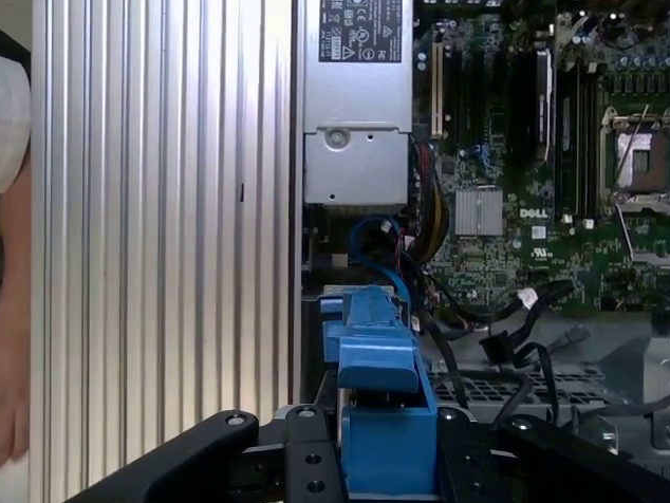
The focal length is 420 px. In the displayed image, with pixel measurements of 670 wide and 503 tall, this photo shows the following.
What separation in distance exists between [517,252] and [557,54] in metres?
0.19

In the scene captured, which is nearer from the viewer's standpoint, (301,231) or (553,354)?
(301,231)

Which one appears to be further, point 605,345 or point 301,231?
point 605,345

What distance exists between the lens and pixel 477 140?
1.284 ft

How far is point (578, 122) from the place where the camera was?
36.7cm

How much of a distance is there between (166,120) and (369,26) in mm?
261

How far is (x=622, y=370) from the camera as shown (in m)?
0.33

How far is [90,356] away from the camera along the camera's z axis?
424 mm

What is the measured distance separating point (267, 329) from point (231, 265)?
7.4 centimetres

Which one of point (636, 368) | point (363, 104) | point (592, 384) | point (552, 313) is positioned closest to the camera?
point (363, 104)

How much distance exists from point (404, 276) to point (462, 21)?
0.25m

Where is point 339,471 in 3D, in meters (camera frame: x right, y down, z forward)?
(0.001, 0.045, 0.084)

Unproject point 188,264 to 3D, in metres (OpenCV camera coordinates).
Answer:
(-0.150, 0.014, 0.426)

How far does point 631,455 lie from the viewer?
30.8cm

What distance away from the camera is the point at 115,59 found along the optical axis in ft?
1.39

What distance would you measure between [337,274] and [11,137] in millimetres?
438

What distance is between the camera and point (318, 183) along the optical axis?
0.25 metres

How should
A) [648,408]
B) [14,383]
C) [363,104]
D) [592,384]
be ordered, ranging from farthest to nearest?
[14,383], [592,384], [648,408], [363,104]

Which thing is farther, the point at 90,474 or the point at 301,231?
the point at 90,474

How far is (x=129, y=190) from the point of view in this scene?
1.391 feet

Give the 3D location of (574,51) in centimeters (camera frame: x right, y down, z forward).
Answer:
(22.1, -18.5, 38.3)

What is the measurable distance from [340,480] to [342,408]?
0.091 ft

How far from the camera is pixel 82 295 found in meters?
0.43
